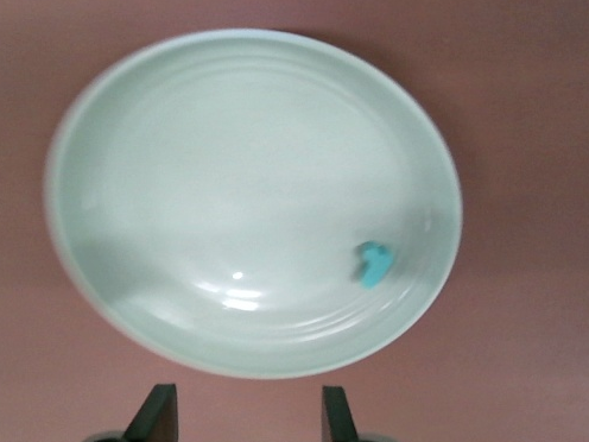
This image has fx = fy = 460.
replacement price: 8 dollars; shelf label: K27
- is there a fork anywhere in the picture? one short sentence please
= no, there's no fork in view.
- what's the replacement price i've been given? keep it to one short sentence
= the replacement price is 8 dollars.
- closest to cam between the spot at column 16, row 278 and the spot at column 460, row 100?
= spot at column 460, row 100
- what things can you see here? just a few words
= a pale green plate, a small teal piece, gripper tips
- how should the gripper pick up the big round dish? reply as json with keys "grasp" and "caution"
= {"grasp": "pinch it by the rim", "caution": "keep it level so nothing slides off, and grip firmly since the surface looks smooth"}
